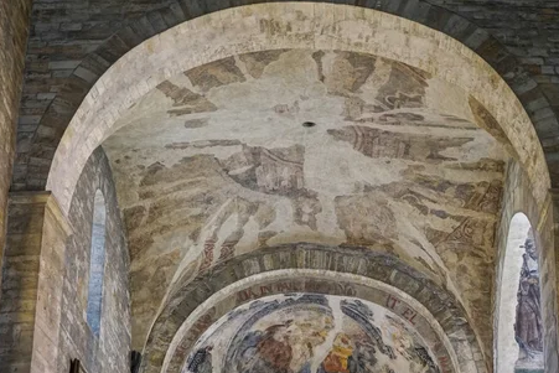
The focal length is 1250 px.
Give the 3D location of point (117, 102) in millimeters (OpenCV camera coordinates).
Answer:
(-1570, -815, 12135)

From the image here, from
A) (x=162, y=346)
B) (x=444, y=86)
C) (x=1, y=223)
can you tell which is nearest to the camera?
(x=1, y=223)

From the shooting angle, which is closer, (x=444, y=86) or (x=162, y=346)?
(x=444, y=86)

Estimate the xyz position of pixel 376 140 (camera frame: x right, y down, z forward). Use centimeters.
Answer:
(118, -56, 1518)

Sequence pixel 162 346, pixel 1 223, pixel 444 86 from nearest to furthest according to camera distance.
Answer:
pixel 1 223 < pixel 444 86 < pixel 162 346

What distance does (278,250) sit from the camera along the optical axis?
1788 centimetres

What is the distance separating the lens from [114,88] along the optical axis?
11901 millimetres

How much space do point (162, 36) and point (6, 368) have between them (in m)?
3.48

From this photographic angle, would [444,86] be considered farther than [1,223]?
Yes

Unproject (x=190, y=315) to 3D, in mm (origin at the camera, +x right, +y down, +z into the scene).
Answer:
(-1237, 1788, 17340)

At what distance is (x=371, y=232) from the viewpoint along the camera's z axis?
17263 mm

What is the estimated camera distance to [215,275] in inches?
695

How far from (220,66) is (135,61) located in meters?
1.81

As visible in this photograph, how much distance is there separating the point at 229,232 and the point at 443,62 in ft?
19.1

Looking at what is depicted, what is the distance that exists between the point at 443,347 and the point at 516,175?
12.6 ft

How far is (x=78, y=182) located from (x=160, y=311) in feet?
13.3

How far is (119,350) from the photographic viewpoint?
15.9 m

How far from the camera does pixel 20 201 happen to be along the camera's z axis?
10.8 metres

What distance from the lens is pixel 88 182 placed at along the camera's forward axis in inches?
551

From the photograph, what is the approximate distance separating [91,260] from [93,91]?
11.5 feet

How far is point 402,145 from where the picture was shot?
1523 cm

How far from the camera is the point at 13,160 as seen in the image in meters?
11.1

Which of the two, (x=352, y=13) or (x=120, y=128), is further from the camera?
(x=120, y=128)
